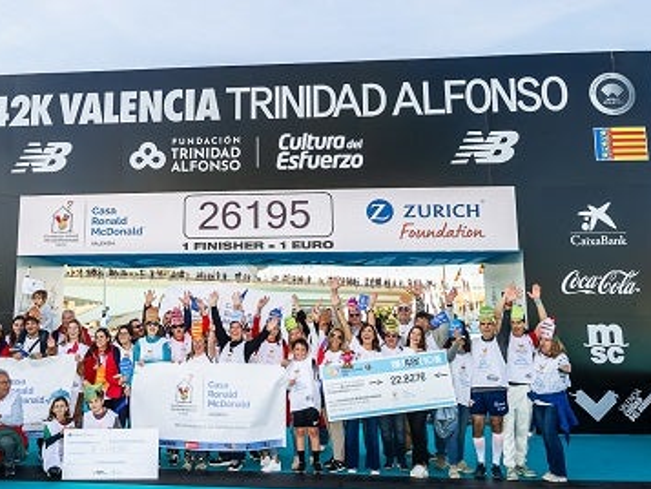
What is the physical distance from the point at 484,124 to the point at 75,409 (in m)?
8.86

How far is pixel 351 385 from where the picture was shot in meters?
8.24

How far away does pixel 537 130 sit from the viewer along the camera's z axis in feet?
40.7

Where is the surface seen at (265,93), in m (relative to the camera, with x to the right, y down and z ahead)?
(-1.20, -2.98, 12.16)

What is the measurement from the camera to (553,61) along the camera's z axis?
12572 millimetres

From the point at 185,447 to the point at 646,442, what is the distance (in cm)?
784

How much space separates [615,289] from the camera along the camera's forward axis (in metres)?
12.3

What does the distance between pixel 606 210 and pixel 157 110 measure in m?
8.70

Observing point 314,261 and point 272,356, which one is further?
point 314,261

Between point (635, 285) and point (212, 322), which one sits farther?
point (635, 285)

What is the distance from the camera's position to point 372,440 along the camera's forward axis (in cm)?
853

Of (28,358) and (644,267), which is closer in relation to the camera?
(28,358)

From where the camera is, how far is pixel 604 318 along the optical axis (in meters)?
12.3

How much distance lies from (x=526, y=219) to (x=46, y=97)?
967cm

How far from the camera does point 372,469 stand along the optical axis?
8502mm

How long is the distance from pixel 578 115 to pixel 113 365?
31.6 feet

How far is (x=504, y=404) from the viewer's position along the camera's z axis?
26.7 ft

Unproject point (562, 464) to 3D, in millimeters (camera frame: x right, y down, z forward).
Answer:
(2782, 2609, 8157)

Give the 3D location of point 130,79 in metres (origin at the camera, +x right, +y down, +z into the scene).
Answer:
(-3.94, -3.34, 12.03)

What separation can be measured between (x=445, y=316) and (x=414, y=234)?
303 cm

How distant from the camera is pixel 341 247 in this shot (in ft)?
39.0
